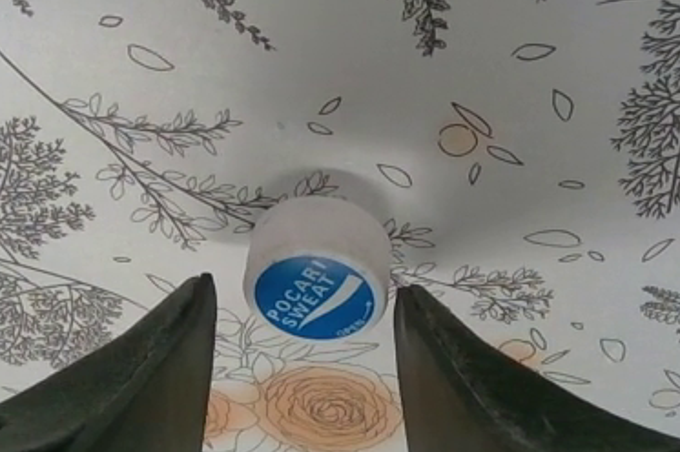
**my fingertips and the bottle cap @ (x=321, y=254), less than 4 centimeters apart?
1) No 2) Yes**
2

